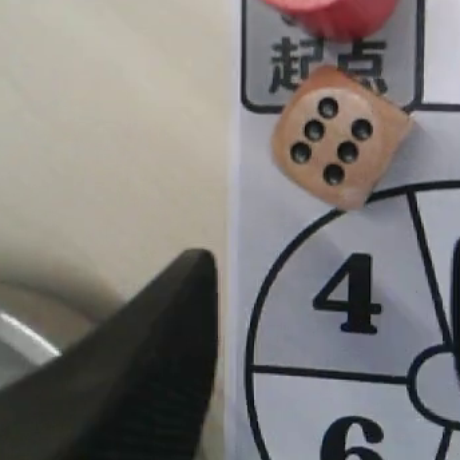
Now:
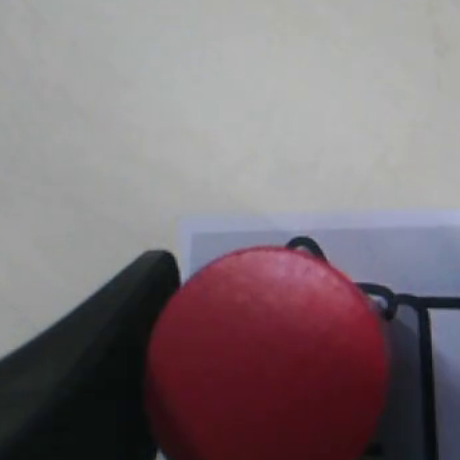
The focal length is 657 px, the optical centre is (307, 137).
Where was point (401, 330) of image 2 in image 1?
out of view
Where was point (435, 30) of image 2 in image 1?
out of view
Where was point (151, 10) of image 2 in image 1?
out of view
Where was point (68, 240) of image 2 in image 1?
out of view
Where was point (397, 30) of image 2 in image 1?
out of view
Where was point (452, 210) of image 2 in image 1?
out of view
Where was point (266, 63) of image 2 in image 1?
out of view
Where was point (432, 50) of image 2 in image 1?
out of view
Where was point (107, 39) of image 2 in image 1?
out of view
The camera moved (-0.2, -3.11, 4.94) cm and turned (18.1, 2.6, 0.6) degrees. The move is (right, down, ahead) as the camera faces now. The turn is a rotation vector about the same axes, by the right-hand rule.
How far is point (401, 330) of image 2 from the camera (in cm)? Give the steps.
Match in image 1: out of view, so can't triangulate
Depth ≈ 14.2 cm
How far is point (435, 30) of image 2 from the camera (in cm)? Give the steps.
Match in image 1: out of view, so can't triangulate
Depth ≈ 16.3 cm
